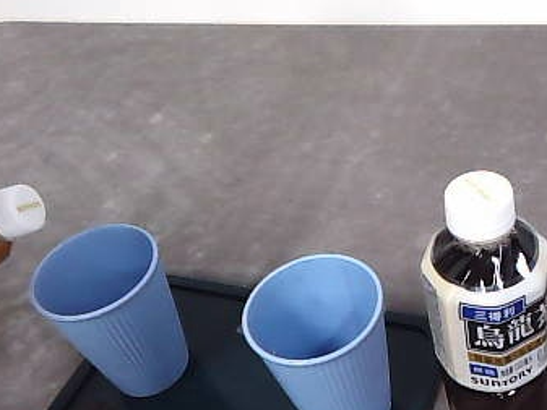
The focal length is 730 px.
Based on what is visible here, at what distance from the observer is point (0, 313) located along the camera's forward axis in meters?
0.65

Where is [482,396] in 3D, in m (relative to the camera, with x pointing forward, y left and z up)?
(0.364, -0.107, -0.099)

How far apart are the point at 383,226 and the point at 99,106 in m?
0.41

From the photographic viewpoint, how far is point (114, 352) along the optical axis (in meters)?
0.49

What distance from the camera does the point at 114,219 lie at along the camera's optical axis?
70.8 centimetres

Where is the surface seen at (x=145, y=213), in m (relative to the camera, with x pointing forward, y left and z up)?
(0.704, 0.118, -0.008)

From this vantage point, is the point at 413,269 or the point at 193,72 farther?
the point at 193,72

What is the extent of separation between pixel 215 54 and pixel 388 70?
226 mm

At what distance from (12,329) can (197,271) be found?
156mm

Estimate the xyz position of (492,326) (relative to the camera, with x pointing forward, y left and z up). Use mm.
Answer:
(323, -100, -56)

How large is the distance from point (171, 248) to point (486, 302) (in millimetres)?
387

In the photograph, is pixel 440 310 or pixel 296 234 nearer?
pixel 440 310

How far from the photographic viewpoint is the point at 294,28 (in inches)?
35.43

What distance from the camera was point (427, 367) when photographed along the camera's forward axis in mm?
489

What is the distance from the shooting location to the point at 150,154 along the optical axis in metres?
0.77

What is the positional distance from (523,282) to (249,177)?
418 mm

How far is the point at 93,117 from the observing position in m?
0.85

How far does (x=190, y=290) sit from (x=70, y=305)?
11.7cm

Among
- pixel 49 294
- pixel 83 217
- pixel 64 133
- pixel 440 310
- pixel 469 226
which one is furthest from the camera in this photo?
pixel 64 133

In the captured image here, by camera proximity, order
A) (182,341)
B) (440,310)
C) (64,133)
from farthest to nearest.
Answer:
(64,133)
(182,341)
(440,310)

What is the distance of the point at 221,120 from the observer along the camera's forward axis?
2.585ft

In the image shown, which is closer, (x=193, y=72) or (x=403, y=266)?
(x=403, y=266)

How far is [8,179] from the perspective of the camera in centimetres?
80.2
